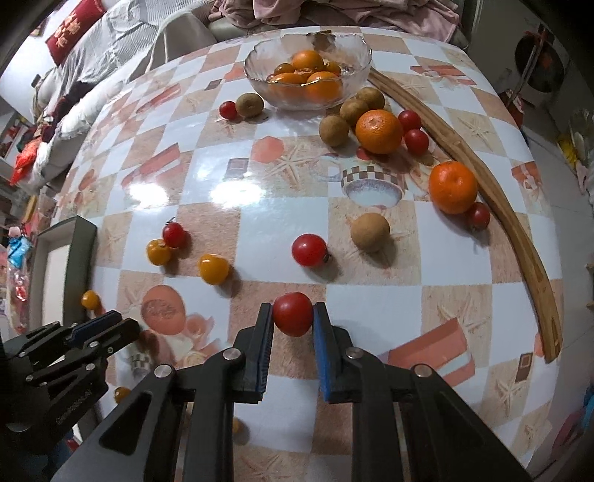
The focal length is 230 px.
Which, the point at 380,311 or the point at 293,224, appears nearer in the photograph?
the point at 380,311

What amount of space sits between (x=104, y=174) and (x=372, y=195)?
35.0cm

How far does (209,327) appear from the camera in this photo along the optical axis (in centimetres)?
15.3

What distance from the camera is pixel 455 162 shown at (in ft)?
0.395

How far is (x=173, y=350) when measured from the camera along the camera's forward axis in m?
0.153

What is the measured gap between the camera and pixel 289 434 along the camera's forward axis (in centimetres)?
12.3

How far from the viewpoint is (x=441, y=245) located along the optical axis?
0.455ft

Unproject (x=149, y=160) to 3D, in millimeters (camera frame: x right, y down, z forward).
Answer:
(-167, -109, 215)

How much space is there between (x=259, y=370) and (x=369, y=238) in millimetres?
97

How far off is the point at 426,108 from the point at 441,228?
12.4 cm

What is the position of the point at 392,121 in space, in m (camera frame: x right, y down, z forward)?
(0.075, -0.097, 0.136)

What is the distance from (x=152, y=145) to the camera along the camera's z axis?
22.3cm

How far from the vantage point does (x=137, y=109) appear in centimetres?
27.0

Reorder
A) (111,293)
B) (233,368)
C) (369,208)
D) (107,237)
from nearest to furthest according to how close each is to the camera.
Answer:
1. (233,368)
2. (369,208)
3. (111,293)
4. (107,237)

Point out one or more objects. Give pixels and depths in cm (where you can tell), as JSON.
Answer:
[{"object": "red tomato", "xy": [293, 313], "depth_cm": 10.8}, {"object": "checked tablecloth", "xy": [297, 208], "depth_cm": 16.5}, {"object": "glass bowl", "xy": [349, 48]}]

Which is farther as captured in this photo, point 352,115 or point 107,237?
point 107,237

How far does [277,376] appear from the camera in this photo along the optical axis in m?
0.136
